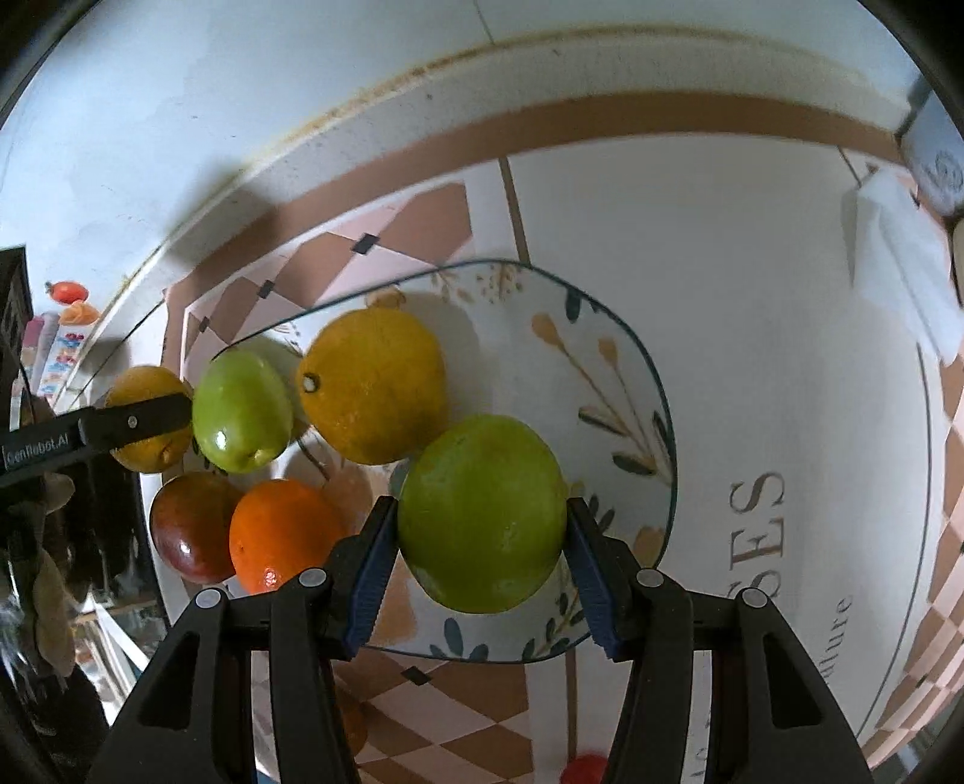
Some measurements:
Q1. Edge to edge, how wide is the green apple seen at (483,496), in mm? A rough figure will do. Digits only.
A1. 48

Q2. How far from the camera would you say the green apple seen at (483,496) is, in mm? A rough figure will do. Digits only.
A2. 93

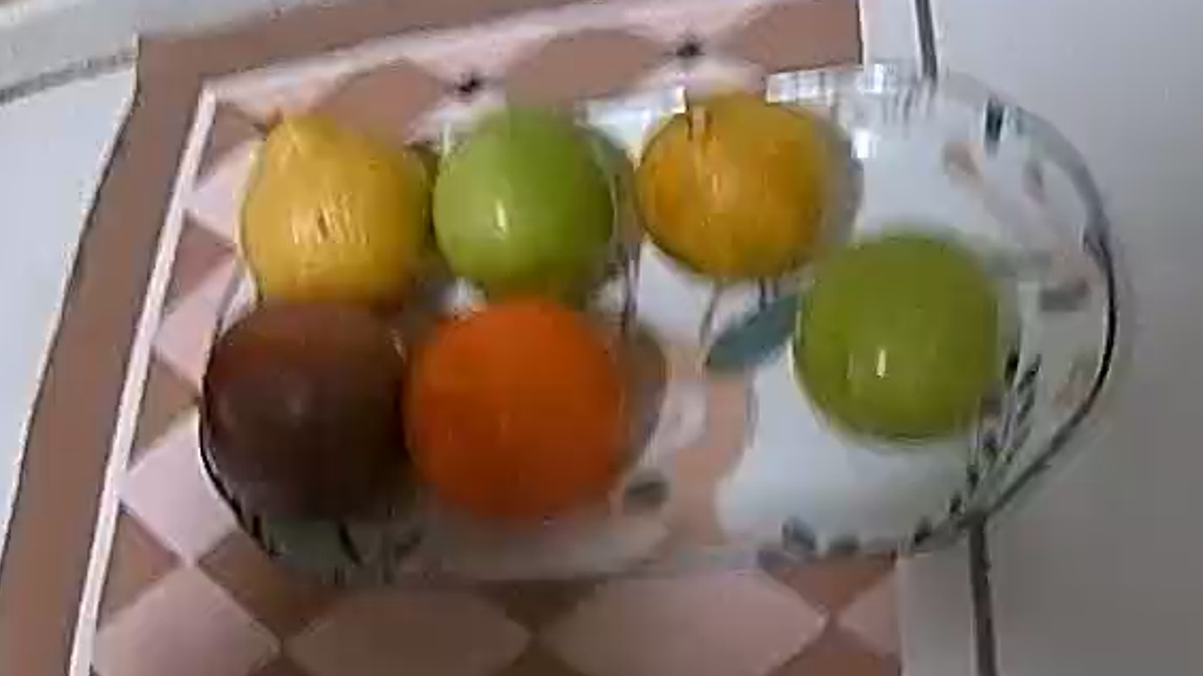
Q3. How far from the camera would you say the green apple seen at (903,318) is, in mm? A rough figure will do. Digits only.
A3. 326

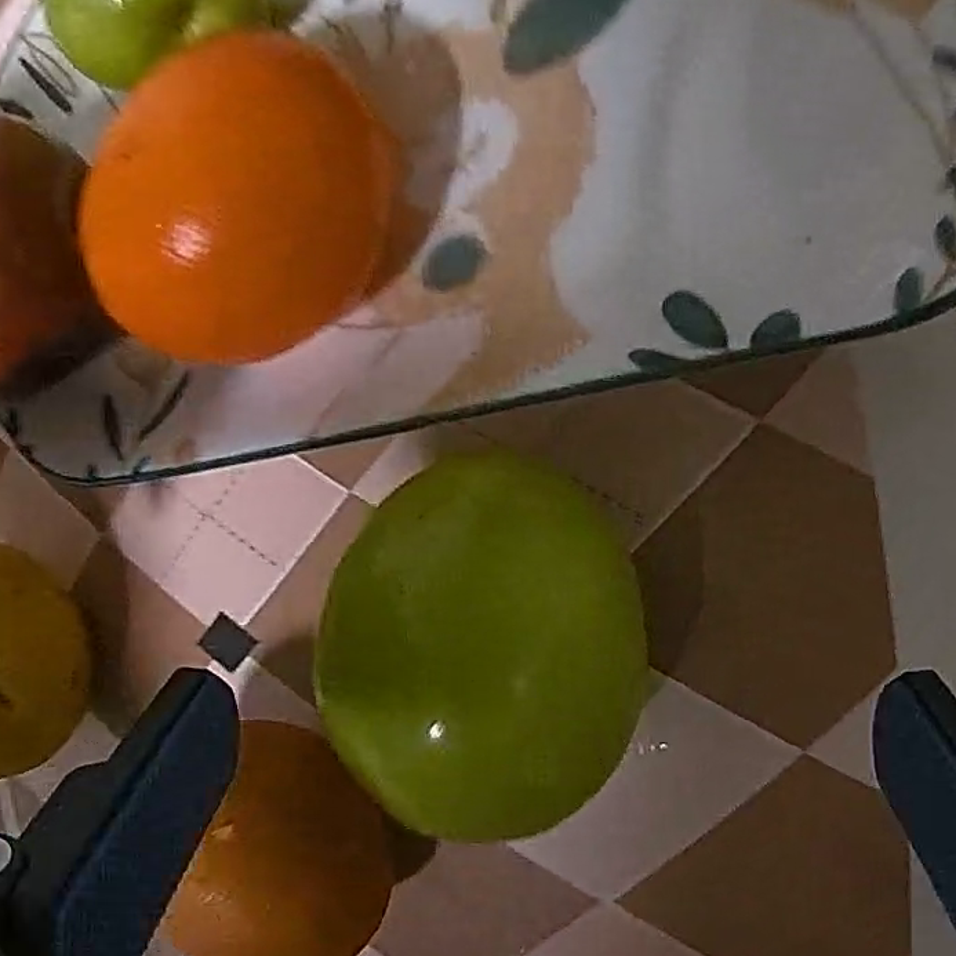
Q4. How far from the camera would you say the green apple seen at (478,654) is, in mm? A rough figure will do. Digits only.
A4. 112

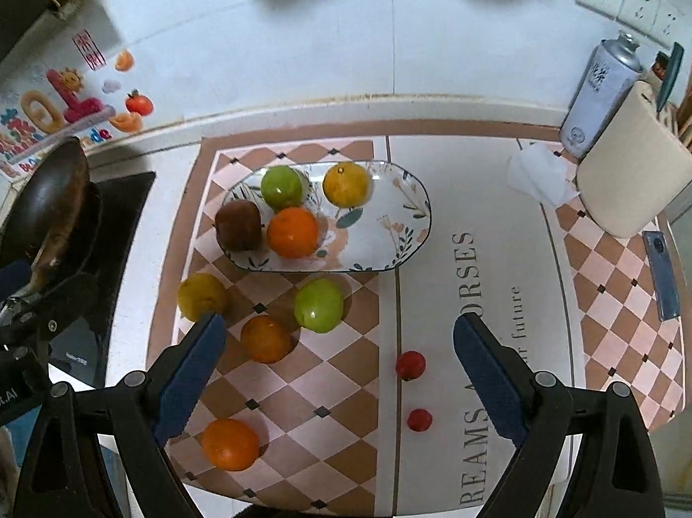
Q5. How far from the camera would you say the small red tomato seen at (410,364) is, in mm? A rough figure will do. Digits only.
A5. 286

